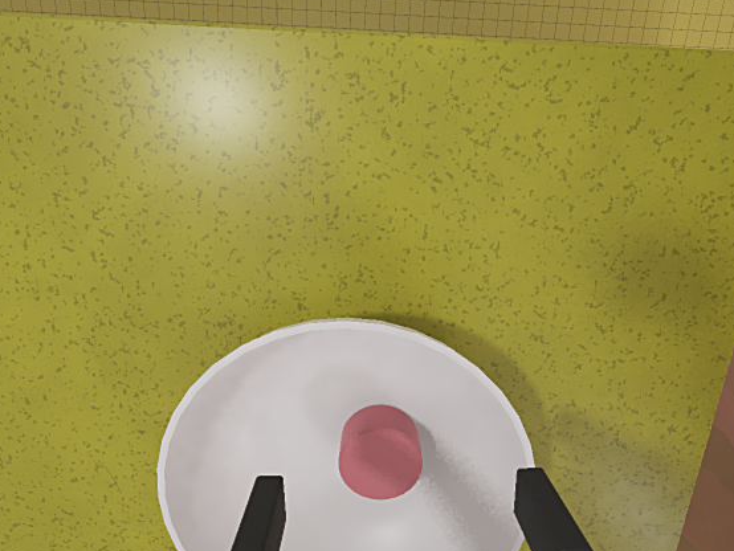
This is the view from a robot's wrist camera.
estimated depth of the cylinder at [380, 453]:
20.3 centimeters
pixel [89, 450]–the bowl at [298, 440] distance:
11.6 centimeters
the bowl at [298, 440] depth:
22.8 centimeters
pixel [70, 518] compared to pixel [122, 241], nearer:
Pixel [122, 241]
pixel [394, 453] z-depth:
20.3 centimeters
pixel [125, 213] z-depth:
20.5 centimeters
